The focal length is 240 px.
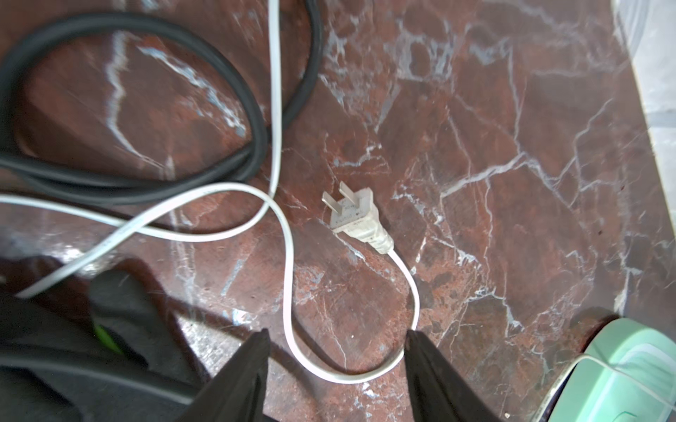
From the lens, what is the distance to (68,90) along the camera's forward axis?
10.4 centimetres

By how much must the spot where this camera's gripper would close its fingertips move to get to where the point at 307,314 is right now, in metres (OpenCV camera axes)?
(-0.019, 0.014, 0.060)

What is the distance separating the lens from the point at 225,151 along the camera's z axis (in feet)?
0.413

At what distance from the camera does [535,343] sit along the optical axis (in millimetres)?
230

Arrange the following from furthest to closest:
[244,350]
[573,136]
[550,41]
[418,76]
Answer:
[573,136] → [550,41] → [418,76] → [244,350]

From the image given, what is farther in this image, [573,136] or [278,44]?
[573,136]

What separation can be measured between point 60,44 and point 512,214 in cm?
28.6

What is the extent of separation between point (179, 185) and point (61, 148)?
0.173 ft

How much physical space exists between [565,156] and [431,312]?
17.0cm

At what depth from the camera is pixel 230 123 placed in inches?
4.90

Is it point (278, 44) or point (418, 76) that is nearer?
point (278, 44)

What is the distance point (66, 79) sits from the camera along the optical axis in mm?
104

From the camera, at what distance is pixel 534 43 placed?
0.174 m

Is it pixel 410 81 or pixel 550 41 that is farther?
pixel 550 41

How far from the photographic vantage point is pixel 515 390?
0.233m

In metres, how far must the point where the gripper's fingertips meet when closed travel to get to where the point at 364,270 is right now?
0.071

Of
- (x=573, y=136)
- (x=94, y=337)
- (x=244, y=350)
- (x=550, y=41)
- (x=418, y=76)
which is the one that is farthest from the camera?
(x=573, y=136)

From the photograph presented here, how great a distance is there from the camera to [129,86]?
11.0cm

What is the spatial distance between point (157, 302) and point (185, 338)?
25 mm

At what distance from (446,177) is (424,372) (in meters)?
0.129

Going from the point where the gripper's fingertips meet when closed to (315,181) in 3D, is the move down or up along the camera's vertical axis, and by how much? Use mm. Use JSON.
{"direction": "up", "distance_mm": 66}

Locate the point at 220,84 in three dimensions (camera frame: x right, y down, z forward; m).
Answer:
(-0.059, -0.060, 0.121)

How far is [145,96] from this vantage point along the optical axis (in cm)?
11.3

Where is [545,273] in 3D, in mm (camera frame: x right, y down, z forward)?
(192, 55, 218)

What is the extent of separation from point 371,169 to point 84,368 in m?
0.163

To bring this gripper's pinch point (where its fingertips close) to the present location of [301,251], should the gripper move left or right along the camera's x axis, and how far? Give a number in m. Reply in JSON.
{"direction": "left", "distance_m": 0.022}

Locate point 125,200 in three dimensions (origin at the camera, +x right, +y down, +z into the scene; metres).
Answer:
(-0.094, -0.004, 0.106)
